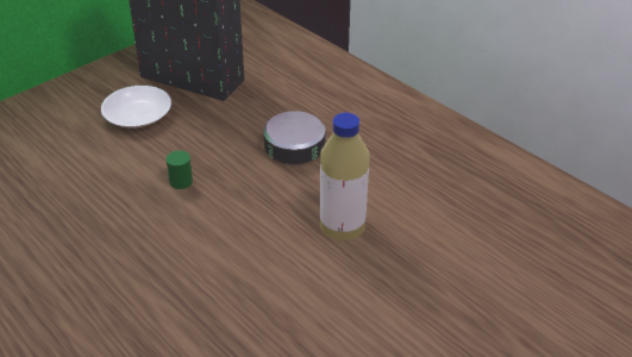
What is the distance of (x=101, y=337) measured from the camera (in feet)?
2.962

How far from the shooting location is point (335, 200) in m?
0.980

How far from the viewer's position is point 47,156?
1.140 m

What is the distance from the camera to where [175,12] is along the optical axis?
1.177m

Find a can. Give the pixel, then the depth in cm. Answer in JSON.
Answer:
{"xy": [294, 137], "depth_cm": 111.9}

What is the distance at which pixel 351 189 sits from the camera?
0.968 meters

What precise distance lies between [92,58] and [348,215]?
72.1cm

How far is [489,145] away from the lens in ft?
3.818

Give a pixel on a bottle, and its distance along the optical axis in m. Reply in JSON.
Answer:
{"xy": [344, 180], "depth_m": 0.957}

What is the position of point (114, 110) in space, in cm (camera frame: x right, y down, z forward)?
(-29.8, -10.1, 121.3)

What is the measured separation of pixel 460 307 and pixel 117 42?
0.876 metres

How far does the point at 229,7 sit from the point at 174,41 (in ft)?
0.338

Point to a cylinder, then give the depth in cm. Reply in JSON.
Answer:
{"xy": [179, 169], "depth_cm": 106.7}

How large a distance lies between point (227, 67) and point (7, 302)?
473 mm

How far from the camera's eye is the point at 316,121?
1145 millimetres

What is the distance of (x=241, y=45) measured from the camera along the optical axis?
1.240 meters

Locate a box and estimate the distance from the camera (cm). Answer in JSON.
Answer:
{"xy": [185, 7], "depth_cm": 116.3}

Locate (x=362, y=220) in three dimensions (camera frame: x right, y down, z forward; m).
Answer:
(0.056, 0.051, 1.014)
